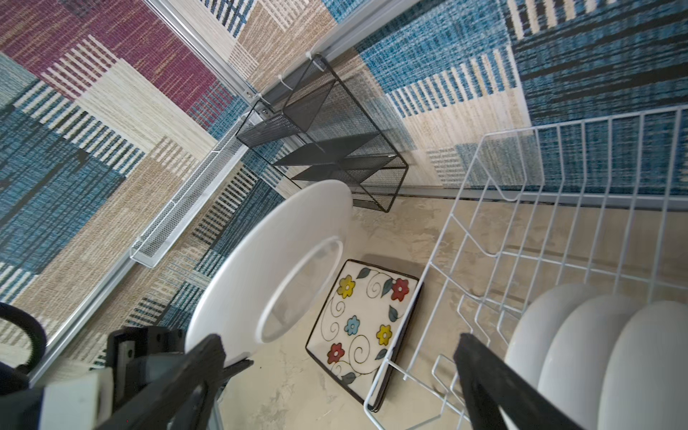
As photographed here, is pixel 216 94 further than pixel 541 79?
Yes

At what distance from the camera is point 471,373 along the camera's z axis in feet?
0.282

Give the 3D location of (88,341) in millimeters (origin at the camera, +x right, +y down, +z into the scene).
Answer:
(-625, 298, 599)

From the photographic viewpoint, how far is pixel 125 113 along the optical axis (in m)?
0.593

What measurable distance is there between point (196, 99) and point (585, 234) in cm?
89.0

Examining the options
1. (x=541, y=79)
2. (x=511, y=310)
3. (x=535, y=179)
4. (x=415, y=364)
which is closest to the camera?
(x=541, y=79)

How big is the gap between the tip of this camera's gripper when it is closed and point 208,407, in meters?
0.051

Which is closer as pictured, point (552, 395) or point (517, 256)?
point (552, 395)

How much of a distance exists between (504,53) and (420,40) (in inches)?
4.53

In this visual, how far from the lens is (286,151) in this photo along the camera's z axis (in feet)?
2.767

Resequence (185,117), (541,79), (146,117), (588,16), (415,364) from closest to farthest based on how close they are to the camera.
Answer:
1. (588,16)
2. (541,79)
3. (415,364)
4. (146,117)
5. (185,117)

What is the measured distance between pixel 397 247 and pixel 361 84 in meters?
0.347

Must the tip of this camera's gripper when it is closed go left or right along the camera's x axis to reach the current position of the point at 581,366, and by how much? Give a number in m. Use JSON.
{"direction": "right", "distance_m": 0.171}

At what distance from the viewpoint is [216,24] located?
22.54 inches

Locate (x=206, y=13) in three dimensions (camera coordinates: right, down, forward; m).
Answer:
(-0.309, -0.430, 0.559)

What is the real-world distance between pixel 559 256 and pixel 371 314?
320 millimetres

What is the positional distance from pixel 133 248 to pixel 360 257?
55.8 cm

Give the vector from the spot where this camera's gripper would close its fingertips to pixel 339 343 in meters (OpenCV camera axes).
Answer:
(-0.002, 0.199, 0.399)

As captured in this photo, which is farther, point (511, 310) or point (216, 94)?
point (216, 94)

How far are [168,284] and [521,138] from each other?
0.889 m

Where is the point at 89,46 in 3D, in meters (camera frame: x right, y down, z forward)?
(-0.567, -0.350, 0.544)

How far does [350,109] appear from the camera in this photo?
0.572 m

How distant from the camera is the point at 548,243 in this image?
380mm

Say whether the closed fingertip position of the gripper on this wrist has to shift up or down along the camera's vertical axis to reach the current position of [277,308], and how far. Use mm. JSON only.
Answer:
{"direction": "down", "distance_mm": 27}

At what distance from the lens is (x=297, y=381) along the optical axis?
55.6 cm

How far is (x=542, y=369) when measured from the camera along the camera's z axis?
180 millimetres

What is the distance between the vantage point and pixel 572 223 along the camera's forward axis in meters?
0.374
